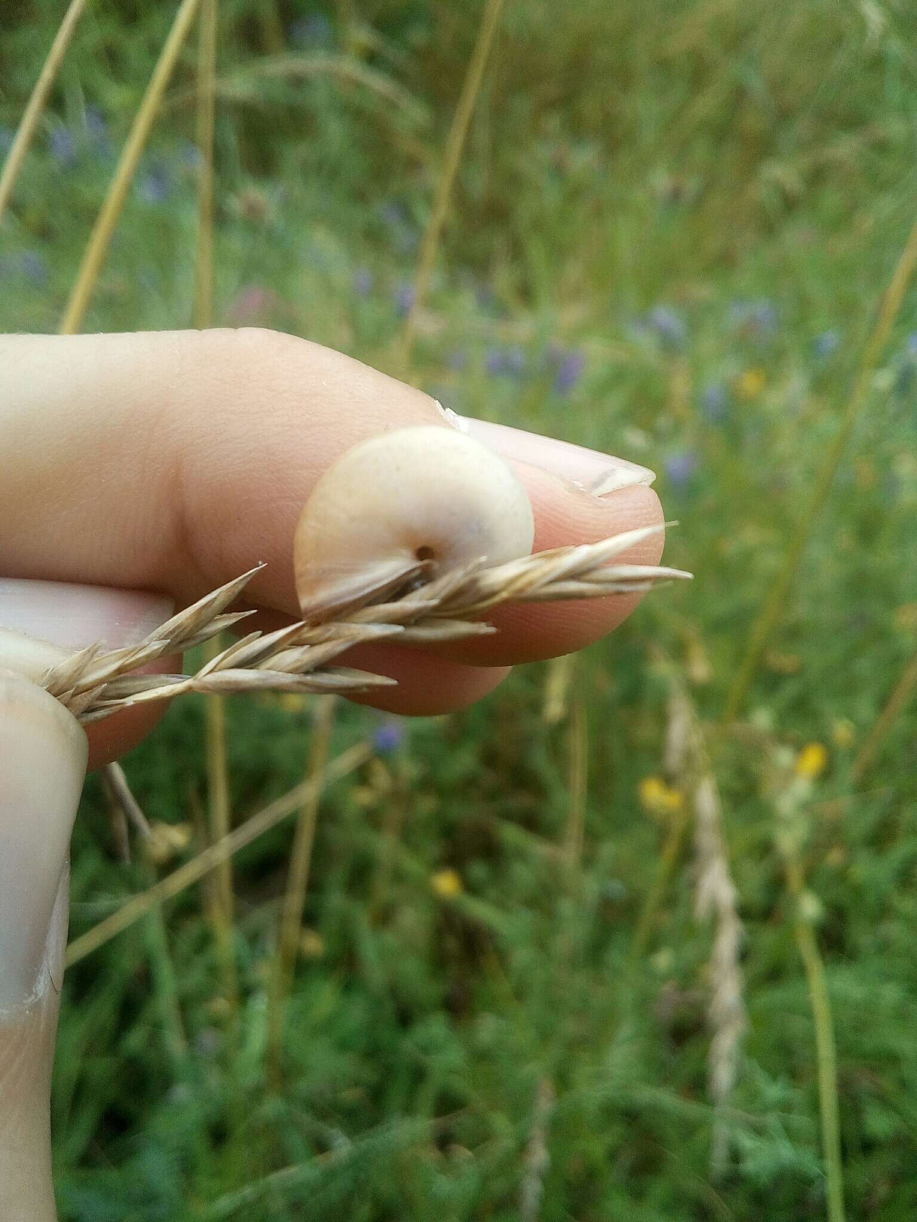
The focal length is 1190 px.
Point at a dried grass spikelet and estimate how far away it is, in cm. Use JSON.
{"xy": [369, 578], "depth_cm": 7.3}
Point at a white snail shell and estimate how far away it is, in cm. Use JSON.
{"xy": [406, 516], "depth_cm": 7.1}
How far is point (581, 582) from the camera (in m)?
0.072
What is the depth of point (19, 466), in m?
0.109
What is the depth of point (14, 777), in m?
0.080
